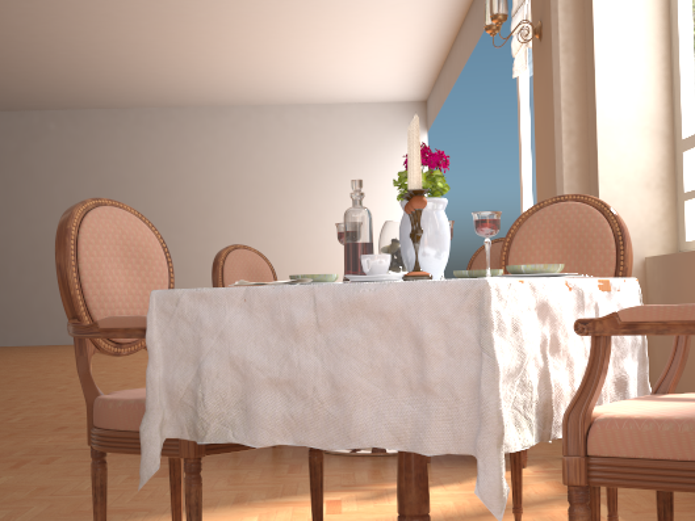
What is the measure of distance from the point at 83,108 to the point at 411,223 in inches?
716

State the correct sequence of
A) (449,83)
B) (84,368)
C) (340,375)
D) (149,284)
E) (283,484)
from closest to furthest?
(340,375) → (84,368) → (149,284) → (283,484) → (449,83)

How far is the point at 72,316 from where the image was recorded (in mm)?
2877

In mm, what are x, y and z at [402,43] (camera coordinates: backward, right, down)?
(-15422, 730, -2864)

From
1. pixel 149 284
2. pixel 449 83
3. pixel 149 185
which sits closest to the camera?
pixel 149 284

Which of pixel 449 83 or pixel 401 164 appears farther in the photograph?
pixel 401 164

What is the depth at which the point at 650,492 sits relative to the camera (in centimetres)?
372

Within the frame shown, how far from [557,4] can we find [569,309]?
138 inches

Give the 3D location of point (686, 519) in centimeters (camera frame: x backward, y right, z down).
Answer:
(-328, 96, 73)

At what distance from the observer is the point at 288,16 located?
45.2 ft

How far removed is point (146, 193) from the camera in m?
19.8

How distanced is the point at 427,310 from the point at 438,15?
12.3 m

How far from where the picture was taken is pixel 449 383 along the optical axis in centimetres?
202

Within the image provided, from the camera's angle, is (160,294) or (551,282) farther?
(160,294)

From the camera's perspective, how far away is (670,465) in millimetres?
1960

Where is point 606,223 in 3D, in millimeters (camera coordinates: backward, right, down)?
(-3209, 713, -101)

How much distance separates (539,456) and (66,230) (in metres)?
2.44

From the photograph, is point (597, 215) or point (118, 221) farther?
point (597, 215)

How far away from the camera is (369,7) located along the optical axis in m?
13.4

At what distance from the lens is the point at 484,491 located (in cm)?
195

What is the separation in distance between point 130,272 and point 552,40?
310 cm

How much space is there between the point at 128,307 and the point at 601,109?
2969mm

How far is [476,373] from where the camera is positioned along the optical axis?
199cm
